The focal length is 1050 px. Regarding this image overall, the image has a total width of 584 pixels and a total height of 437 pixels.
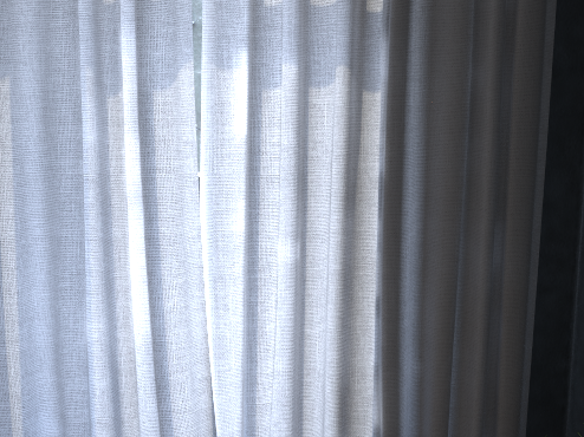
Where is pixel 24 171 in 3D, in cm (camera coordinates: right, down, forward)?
(-58, -10, 236)

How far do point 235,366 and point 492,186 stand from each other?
0.80 meters

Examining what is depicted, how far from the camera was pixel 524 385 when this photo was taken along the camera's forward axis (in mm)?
2860

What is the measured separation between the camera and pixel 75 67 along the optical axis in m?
2.33

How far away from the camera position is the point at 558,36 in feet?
9.67

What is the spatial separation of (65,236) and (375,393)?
90 cm

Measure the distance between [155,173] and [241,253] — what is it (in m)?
0.30

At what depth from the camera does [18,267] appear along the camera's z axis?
2352 mm

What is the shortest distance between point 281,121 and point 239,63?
17cm

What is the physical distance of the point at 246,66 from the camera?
249 centimetres

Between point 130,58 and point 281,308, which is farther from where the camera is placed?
point 281,308

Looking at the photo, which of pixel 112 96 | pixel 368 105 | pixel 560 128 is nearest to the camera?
pixel 112 96

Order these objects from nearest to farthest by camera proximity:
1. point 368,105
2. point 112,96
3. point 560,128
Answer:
point 112,96 → point 368,105 → point 560,128

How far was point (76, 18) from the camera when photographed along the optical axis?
2318 mm

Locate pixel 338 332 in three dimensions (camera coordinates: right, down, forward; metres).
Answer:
(0.12, 0.29, 2.66)

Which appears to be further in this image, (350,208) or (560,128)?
(560,128)

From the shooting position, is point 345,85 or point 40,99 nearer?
point 40,99

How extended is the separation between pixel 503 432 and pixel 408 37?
109 centimetres

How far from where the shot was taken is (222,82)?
97.4 inches

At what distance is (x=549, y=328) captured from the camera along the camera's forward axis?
3.06 meters

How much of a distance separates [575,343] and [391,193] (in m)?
0.88

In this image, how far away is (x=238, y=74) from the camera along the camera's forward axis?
2.49 metres

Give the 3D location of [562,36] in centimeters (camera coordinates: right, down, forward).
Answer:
(77, -52, 295)
